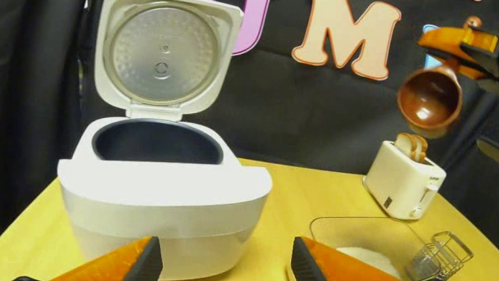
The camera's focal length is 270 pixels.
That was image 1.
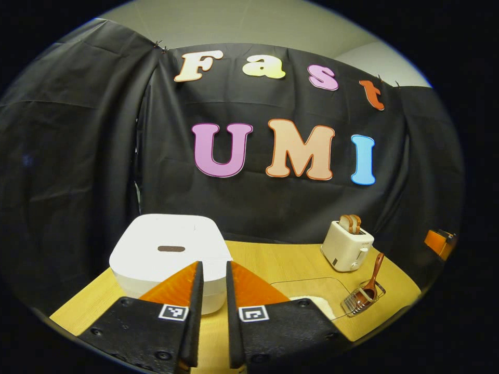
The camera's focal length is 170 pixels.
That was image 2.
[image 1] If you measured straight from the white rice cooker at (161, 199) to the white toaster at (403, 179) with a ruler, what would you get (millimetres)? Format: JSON {"result_mm": 548}
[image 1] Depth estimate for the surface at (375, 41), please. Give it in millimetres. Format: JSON {"result_mm": 673}
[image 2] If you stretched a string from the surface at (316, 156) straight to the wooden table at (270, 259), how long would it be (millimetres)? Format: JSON {"result_mm": 522}
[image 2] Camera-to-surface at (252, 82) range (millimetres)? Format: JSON {"result_mm": 659}
